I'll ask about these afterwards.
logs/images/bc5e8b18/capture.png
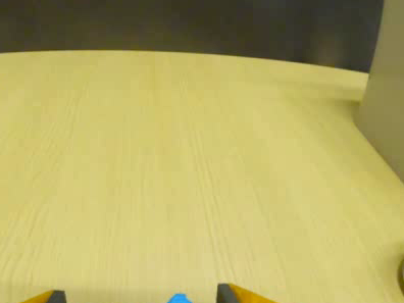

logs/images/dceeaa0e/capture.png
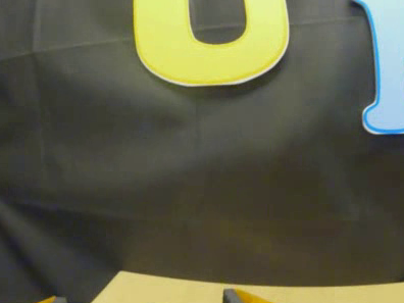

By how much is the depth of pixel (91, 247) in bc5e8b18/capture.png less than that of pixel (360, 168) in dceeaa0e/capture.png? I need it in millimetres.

400 mm

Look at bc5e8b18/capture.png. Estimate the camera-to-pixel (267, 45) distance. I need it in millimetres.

581 mm

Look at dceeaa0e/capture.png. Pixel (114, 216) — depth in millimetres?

703 mm

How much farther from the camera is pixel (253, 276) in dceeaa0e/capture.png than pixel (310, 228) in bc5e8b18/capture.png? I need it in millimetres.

441 mm

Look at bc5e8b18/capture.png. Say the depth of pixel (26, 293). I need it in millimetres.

155 mm

